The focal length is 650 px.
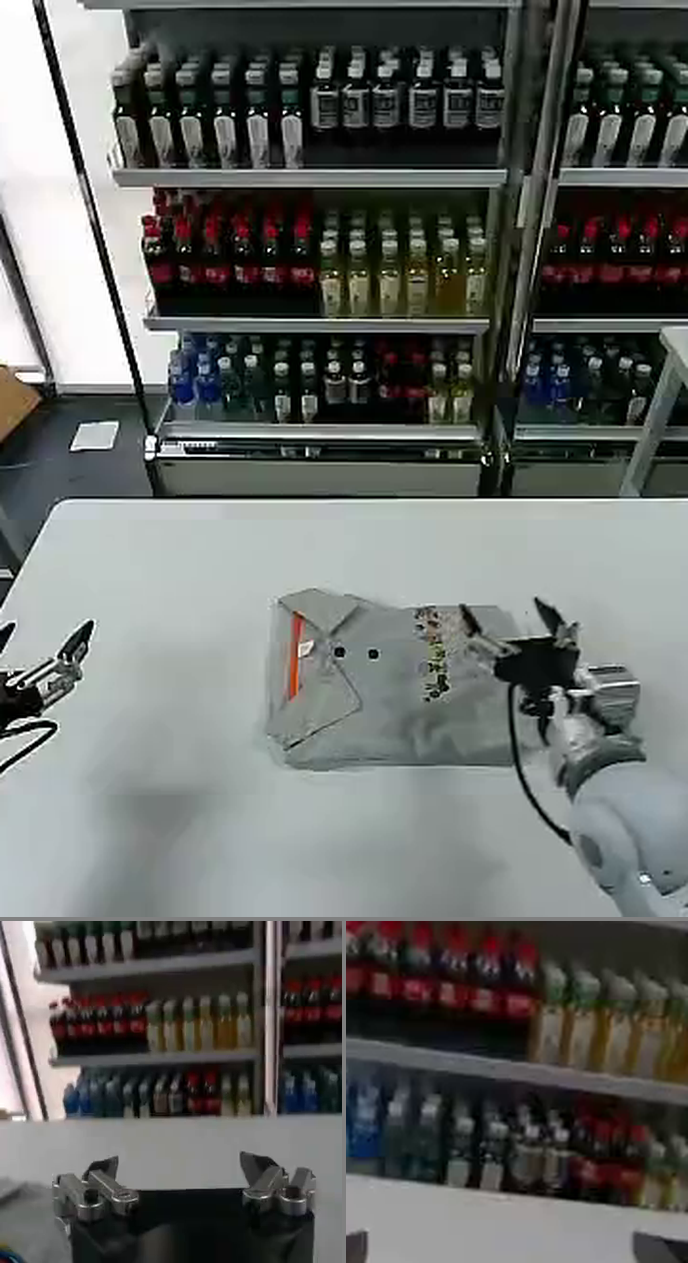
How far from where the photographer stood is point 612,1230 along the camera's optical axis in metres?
0.581

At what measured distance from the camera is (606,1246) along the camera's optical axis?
0.552 m

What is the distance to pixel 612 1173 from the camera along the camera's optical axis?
4.726ft

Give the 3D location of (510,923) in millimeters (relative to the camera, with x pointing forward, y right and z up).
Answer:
(1619, -20, 419)

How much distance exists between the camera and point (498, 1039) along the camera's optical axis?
1.385 metres

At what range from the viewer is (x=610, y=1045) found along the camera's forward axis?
1383 millimetres

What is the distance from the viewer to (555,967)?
141.8 centimetres

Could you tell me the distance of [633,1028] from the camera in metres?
1.391

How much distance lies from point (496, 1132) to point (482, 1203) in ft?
2.690

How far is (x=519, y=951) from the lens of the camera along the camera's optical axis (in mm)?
1365

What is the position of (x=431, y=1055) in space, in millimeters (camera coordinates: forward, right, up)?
(1307, -175, 73)

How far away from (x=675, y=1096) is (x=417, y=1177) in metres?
0.575

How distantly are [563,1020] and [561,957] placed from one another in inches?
14.00

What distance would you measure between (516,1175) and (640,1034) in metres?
0.400

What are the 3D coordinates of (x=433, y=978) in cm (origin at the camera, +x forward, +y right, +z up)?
(130.5, -17.1, 22.9)

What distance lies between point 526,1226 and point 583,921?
4.043 ft

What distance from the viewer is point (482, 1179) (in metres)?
1.408

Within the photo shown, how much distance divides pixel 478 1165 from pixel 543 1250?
2.958 feet
